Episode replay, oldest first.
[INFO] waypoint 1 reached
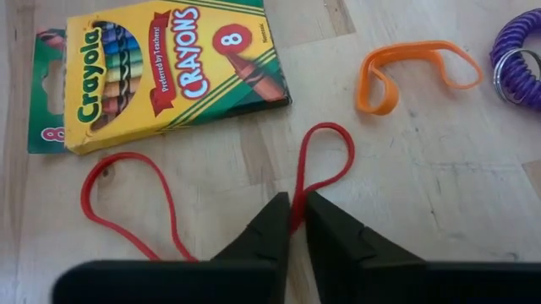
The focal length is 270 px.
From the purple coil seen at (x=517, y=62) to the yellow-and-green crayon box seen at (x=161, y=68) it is 156 mm.
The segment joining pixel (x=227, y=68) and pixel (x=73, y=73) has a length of 72 mm.
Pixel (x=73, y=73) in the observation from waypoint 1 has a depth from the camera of 125 mm.
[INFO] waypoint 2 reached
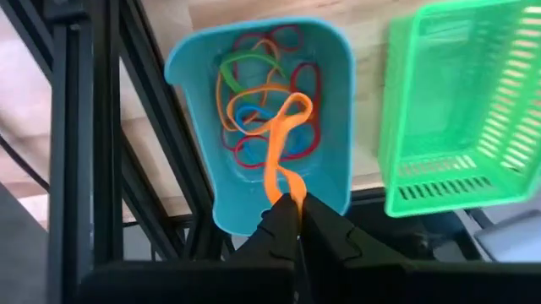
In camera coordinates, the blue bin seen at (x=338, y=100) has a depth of 182 mm.
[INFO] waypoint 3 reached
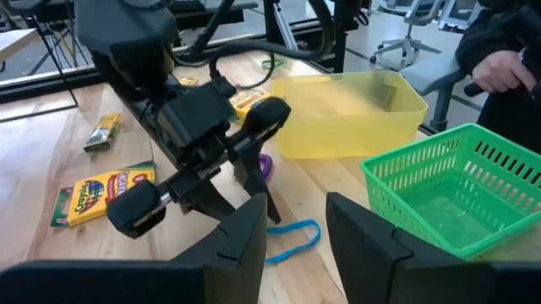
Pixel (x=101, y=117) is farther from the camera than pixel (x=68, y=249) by 190 mm.
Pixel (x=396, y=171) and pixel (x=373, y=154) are 73 mm apart.
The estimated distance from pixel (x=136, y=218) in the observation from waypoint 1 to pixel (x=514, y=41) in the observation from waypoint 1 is 184 mm.
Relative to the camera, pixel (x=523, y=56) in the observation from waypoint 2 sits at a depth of 192 mm.
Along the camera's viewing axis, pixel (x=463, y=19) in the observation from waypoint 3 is 2095 mm out.
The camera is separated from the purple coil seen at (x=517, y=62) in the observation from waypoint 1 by 118 mm.
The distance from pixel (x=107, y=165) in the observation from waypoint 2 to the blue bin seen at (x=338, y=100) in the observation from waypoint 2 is 139 mm.
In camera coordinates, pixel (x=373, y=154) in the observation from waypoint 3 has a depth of 356 mm.
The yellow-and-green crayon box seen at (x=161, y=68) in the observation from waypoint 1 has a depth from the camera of 122 mm.
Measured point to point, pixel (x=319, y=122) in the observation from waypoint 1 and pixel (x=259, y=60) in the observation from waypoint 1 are 38 mm apart.
